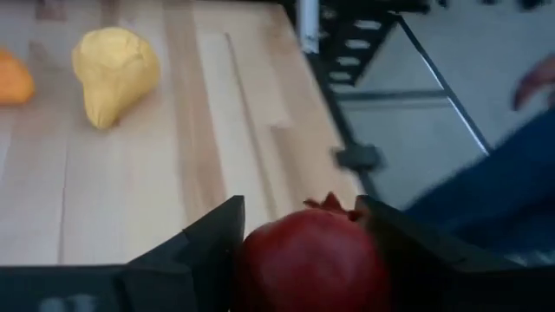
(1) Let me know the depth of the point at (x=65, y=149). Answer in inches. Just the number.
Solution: 9.7
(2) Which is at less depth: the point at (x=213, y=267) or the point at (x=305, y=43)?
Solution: point at (x=213, y=267)
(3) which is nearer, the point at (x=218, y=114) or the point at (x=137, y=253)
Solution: point at (x=137, y=253)
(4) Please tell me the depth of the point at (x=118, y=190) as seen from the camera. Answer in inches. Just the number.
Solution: 9.4
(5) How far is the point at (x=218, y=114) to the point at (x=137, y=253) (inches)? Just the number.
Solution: 6.1
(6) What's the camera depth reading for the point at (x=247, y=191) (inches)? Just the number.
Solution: 10.5
